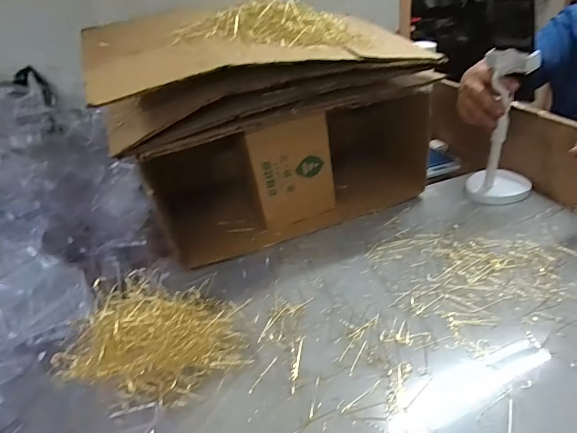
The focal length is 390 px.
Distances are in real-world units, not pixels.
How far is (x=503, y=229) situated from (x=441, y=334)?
0.29 meters

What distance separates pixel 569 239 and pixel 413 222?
0.851 ft

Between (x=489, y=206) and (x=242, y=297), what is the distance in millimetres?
511

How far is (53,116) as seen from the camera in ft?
2.58

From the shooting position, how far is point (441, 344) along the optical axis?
0.47 metres

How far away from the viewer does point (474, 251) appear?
61.5cm

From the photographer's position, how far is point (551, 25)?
39.45 inches

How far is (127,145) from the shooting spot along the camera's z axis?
548mm

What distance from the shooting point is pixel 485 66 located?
692mm

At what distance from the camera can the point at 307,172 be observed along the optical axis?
720mm

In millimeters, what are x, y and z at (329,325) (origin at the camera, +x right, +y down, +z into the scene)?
(57, 152, 521)

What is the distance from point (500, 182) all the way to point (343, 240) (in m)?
0.35

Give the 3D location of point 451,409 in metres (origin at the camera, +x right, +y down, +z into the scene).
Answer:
(0.179, 0.211, 0.394)

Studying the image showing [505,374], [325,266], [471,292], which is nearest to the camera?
[505,374]

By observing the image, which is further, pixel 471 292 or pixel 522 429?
pixel 471 292

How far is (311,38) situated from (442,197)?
0.41 meters

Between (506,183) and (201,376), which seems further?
(506,183)

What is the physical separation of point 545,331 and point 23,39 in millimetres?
1098

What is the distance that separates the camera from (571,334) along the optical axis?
452 mm

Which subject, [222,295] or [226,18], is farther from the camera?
[226,18]

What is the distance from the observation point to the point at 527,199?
732 millimetres

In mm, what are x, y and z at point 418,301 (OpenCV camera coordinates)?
(188, 124, 538)

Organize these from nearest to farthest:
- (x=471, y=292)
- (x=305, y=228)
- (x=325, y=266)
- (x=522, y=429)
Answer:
(x=522, y=429) < (x=471, y=292) < (x=325, y=266) < (x=305, y=228)
